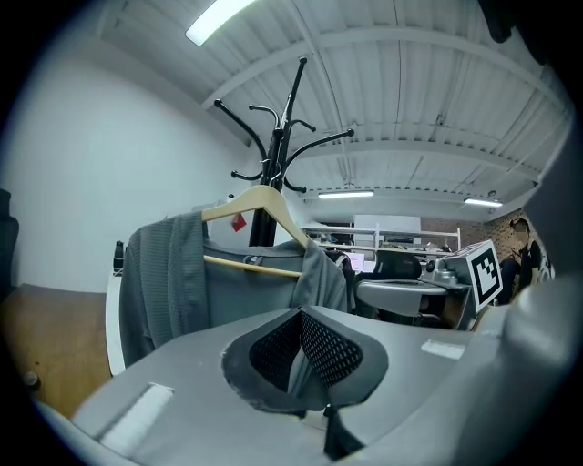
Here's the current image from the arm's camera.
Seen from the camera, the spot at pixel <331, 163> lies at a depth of 235 centimetres.
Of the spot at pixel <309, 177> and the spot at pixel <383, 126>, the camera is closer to the spot at pixel <383, 126>.
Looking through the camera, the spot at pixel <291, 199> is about 318 centimetres away.
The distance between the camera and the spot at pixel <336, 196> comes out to 275 centimetres.
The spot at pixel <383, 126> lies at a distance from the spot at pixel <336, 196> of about 158 centimetres.
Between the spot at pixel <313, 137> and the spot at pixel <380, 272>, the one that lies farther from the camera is the spot at pixel <313, 137>.
